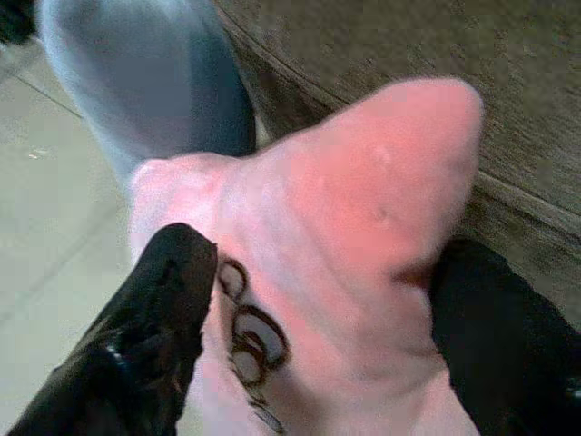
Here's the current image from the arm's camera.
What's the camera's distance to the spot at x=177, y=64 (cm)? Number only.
24.8
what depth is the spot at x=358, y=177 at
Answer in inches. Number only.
2.8
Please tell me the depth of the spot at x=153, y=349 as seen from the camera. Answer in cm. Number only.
6.2
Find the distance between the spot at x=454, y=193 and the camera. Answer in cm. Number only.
7.3
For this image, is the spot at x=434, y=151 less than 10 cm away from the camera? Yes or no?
yes
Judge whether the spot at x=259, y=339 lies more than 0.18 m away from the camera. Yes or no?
no
